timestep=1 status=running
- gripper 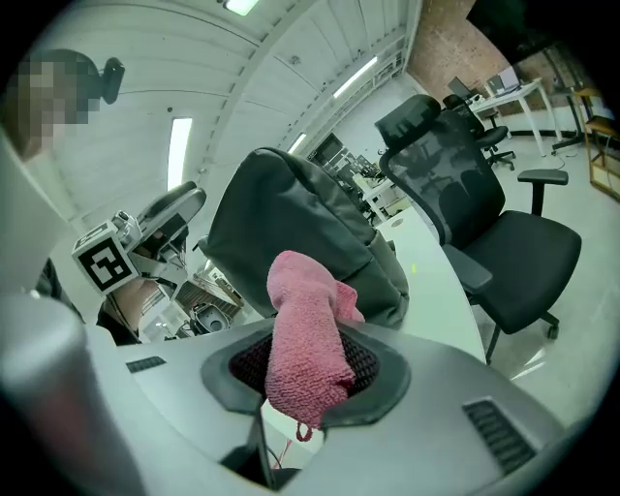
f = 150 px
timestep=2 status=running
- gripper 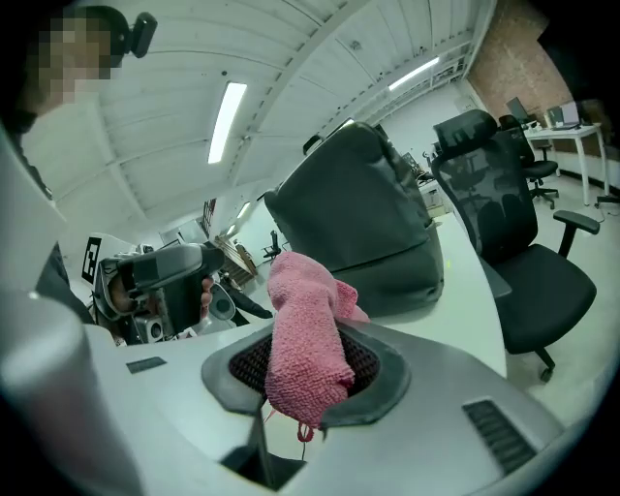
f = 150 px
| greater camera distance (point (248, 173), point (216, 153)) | Point (248, 173). |
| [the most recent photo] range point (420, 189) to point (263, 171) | 12.8 feet. |
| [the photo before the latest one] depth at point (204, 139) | 5.3 feet. |
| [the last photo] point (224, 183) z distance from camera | 10.5 feet. |
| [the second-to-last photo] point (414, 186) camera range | 1.8 feet. |
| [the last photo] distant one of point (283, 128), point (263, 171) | Point (263, 171). |
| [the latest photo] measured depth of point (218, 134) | 4.4 feet. |
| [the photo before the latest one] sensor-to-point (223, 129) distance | 5.1 feet. |
